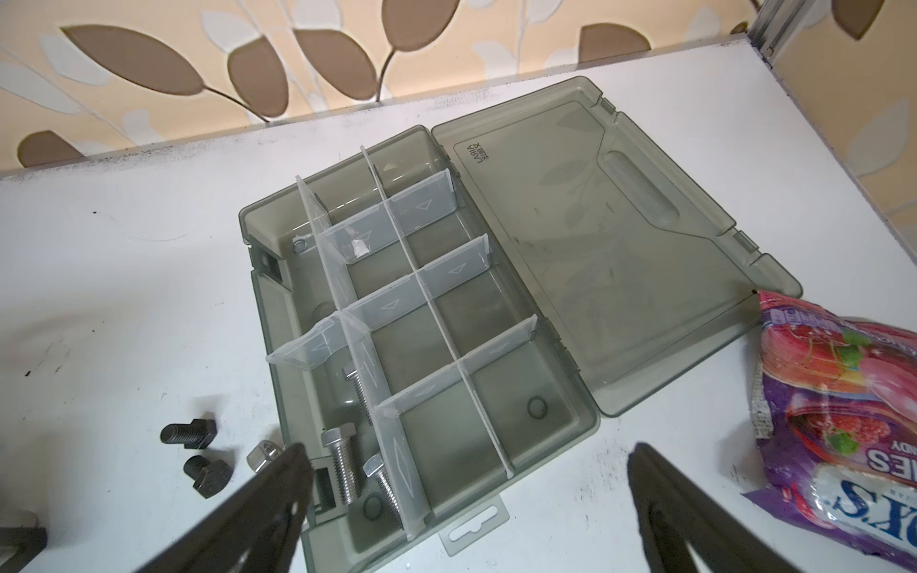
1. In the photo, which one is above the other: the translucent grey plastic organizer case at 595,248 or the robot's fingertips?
The translucent grey plastic organizer case at 595,248
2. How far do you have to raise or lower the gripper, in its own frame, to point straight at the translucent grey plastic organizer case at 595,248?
0.025m down
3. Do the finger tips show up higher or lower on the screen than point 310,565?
Higher
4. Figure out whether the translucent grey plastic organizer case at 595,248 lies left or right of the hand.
Right
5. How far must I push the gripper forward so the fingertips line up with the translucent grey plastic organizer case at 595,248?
Roughly 0.221m
